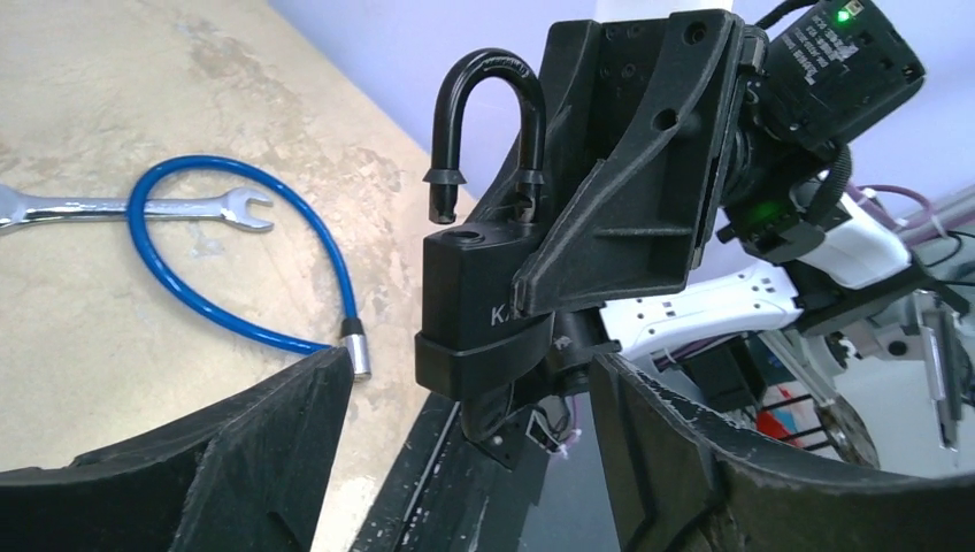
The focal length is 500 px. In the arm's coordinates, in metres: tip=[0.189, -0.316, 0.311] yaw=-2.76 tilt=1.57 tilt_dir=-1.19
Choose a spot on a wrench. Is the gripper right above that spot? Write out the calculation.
Wrench: at (25, 209)
Where the gripper would land: (468, 361)
Gap right in the image ~ -0.195 m
Gap up in the image ~ 0.190 m
Image right, in the arm's axes = (cos(yaw), sin(yaw)) = (cos(-2.76), sin(-2.76)) = (-0.928, -0.372)
Image up, in the arm's axes = (-sin(yaw), cos(yaw)) = (0.372, -0.928)
Move = gap right * image right + gap up * image up = -0.195 * (-0.928, -0.372) + 0.190 * (0.372, -0.928) = (0.252, -0.104) m
Goal = tip + move = (0.189, -0.316) + (0.252, -0.104) = (0.441, -0.420) m
Distance to move = sqrt(0.252**2 + (-0.104)**2) = 0.273 m
Lined up (within 0.02 m)? 0.273 >= 0.02, so no
